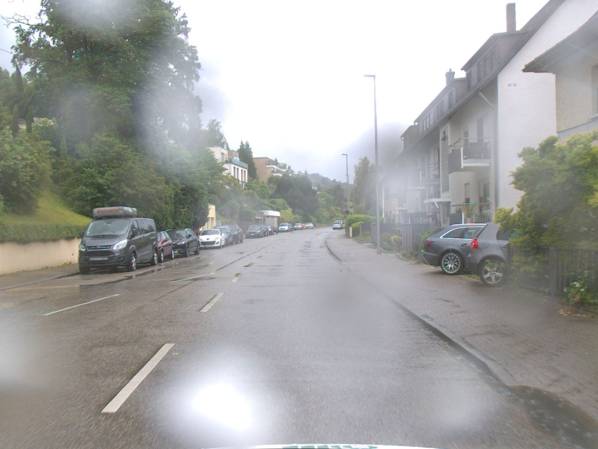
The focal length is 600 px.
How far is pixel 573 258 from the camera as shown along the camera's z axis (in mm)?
10208

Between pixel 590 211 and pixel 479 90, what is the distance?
1854 centimetres

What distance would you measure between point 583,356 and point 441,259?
1017cm

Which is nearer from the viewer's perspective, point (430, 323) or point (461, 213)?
point (430, 323)

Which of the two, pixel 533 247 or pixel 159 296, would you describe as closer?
pixel 533 247

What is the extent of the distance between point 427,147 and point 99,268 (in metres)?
27.3

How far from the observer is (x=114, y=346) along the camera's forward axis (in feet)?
26.7

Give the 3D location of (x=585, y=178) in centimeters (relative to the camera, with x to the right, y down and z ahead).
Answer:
(500, -76, 1052)

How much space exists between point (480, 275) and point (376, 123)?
17523mm

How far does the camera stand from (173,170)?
4077cm

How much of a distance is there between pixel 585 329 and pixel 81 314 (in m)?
8.75

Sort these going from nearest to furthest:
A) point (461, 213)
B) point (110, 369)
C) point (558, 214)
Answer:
point (110, 369), point (558, 214), point (461, 213)

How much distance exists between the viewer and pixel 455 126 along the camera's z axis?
32681mm

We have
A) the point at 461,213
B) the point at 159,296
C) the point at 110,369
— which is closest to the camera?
the point at 110,369

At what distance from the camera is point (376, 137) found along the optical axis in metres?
30.5

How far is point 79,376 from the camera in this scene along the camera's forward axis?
6.51 meters

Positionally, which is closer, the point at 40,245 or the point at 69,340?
the point at 69,340

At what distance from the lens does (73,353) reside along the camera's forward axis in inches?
303

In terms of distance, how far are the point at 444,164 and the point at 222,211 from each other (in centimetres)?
4843

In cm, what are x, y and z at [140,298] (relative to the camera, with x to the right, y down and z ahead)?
(-375, 166, 1430)

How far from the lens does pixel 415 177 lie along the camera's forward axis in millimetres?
40146

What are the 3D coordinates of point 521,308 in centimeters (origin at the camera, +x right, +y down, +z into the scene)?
(410, 148, 1114)

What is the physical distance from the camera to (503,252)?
13781 mm
